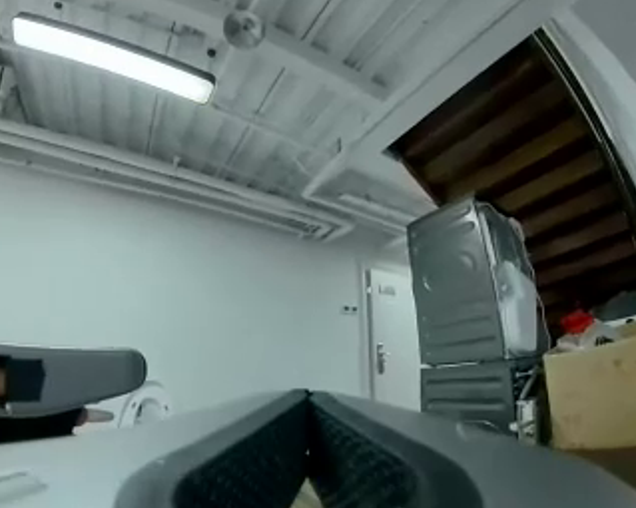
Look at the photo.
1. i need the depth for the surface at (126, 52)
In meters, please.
1.2
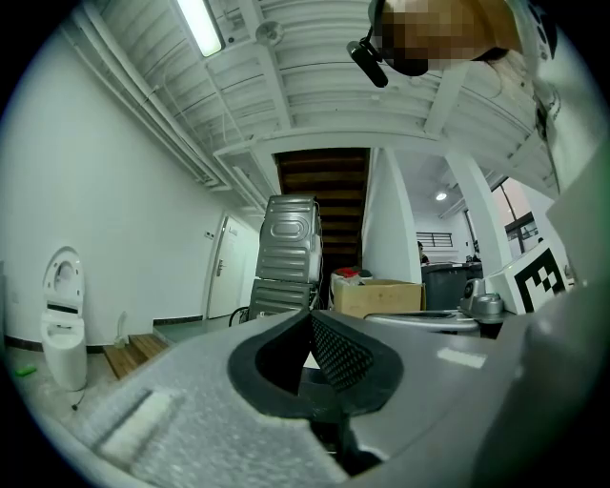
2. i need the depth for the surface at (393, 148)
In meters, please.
1.3
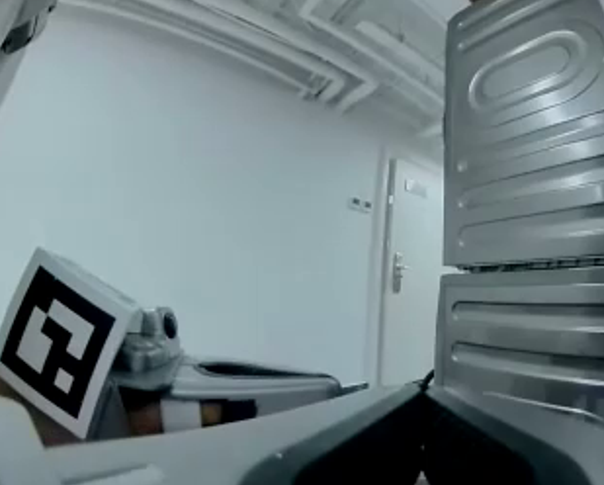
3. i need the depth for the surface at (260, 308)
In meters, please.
1.9
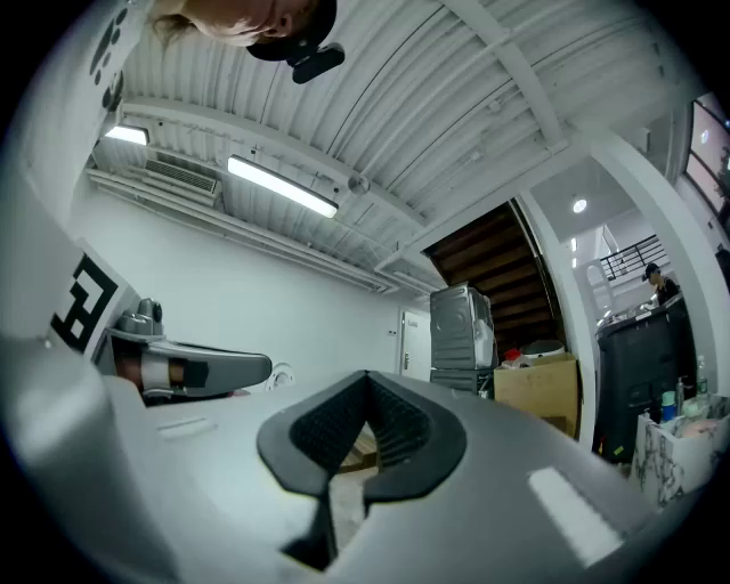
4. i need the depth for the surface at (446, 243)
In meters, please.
2.1
